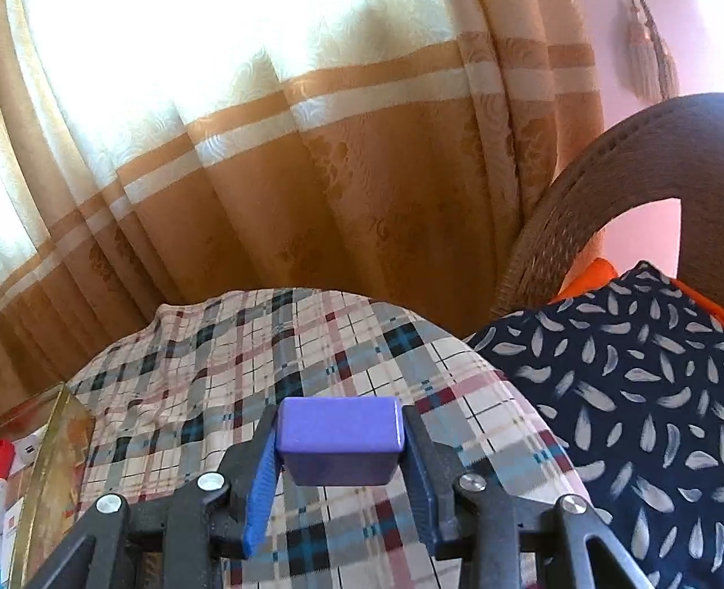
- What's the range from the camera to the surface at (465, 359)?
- 18.9 centimeters
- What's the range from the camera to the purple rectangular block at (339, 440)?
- 9.5 centimeters
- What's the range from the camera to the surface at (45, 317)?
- 66.8 centimeters
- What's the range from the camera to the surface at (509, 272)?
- 33.1 centimeters
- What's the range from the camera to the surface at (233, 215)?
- 44.2 centimeters
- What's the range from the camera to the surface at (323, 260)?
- 51.0 centimeters
